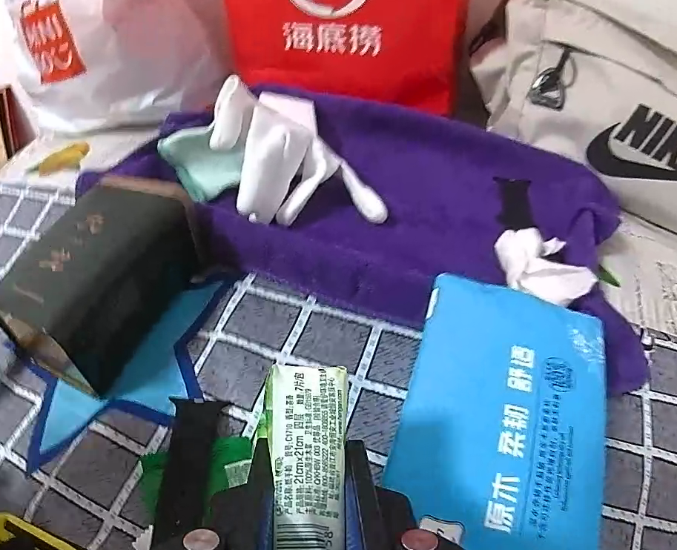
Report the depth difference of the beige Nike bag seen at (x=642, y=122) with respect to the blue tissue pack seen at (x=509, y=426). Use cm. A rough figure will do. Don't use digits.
sixteen centimetres

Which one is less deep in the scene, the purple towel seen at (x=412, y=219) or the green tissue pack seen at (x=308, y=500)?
the green tissue pack

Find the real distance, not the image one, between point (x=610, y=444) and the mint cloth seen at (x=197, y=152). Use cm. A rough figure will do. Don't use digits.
thirty-four centimetres

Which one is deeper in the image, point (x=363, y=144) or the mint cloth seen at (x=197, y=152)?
point (x=363, y=144)

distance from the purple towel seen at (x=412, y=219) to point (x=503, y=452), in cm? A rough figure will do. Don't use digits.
twenty-one centimetres

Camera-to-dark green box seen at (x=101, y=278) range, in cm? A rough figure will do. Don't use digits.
twenty-one centimetres

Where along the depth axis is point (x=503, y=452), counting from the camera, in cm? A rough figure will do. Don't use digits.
fifteen centimetres

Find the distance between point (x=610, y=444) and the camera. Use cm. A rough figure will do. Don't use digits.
twenty centimetres

